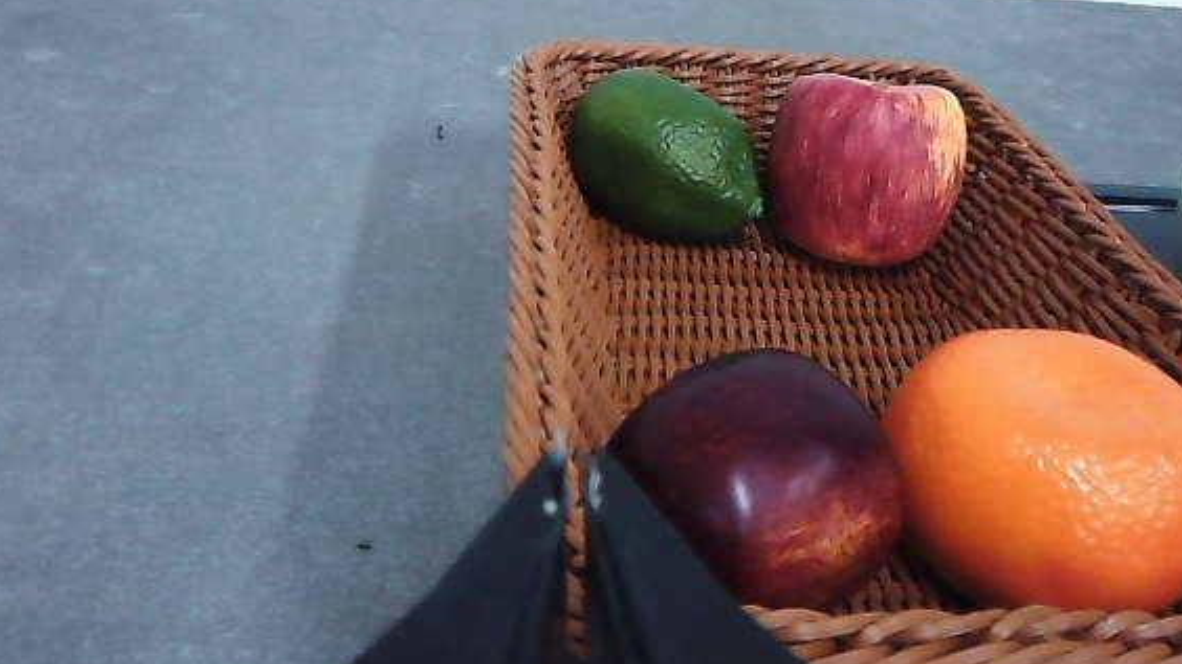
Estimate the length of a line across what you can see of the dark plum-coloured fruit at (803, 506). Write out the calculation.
Actual size ≈ 5.8 cm
Endpoints: (688, 371), (867, 580)
Size in pixels = √((867 − 688)² + (580 − 371)²) = 275 px
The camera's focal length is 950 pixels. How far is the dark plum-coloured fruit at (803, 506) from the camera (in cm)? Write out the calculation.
Depth = focal length × actual size ÷ size in pixels = 950 × 5.8 ÷ 275 = 20.0 cm
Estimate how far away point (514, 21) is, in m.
0.605
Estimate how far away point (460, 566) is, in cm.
9.5
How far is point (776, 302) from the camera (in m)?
0.352
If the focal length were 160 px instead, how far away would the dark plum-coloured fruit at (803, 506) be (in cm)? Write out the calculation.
Depth = focal length × actual size ÷ size in pixels = 160 × 5.8 ÷ 275 = 3.4 cm
